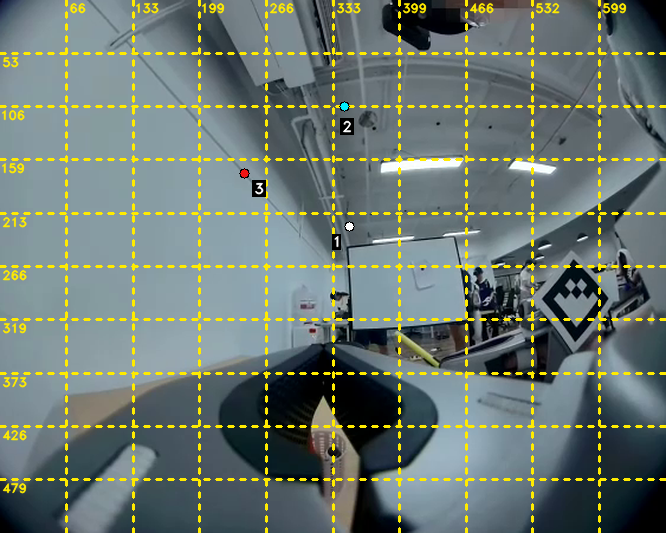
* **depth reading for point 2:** 6.0 feet
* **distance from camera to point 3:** 3.9 feet
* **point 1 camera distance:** 16.1 feet
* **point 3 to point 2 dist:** 5.6 feet
